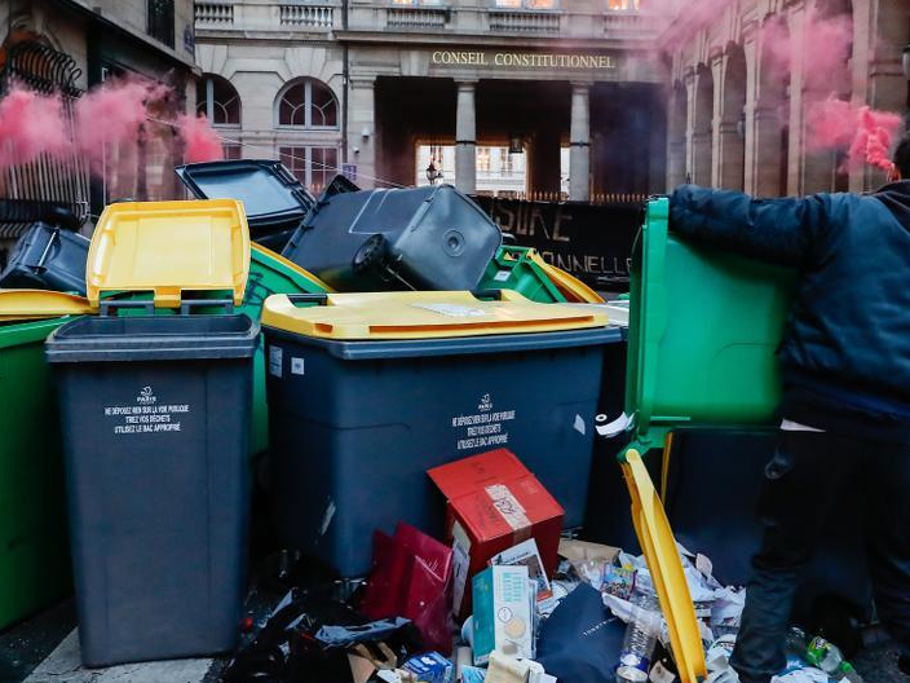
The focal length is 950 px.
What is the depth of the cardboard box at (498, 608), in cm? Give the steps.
Opposite edges: (503, 564), (503, 653)
Actual span ≈ 30.0 cm
Span in pixels = 653 - 564 = 89 px
Depth = focal length · actual span / span in pixels = 950 · 30.0 / 89 = 320.2 cm
